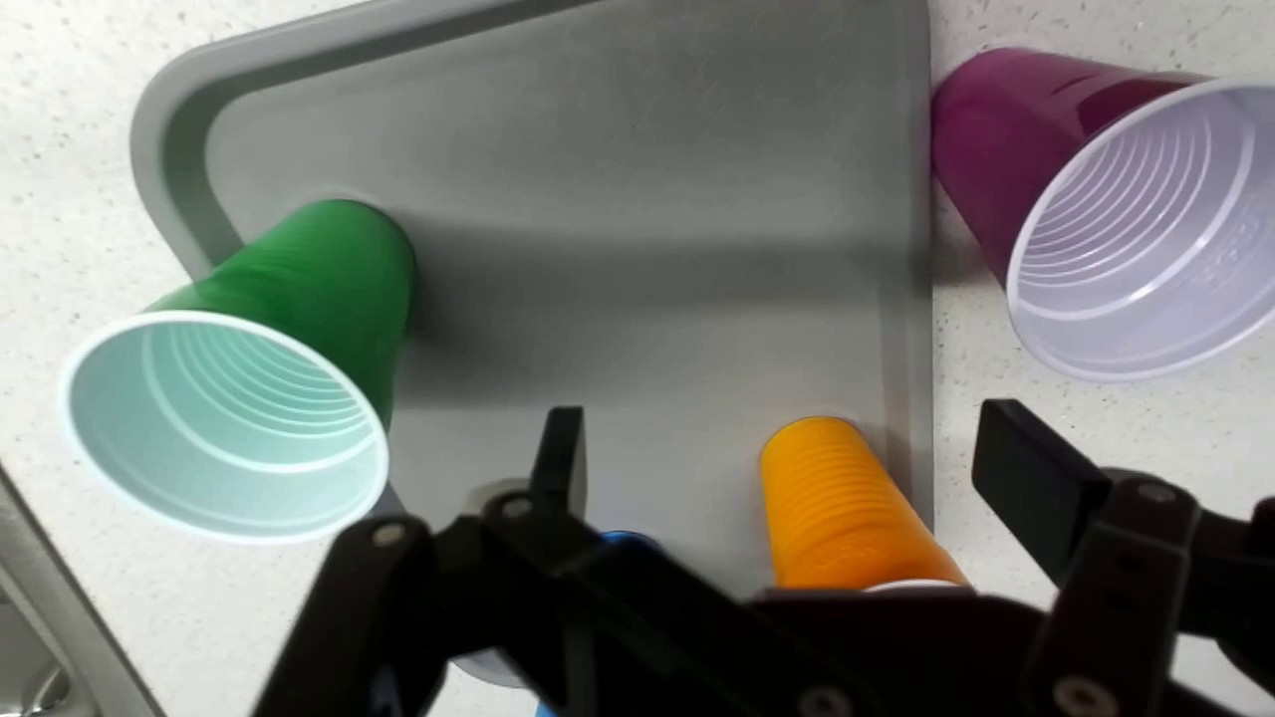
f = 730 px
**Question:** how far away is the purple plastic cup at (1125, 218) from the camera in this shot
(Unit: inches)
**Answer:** 10.0 inches

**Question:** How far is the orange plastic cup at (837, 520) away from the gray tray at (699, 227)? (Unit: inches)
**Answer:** 5.5 inches

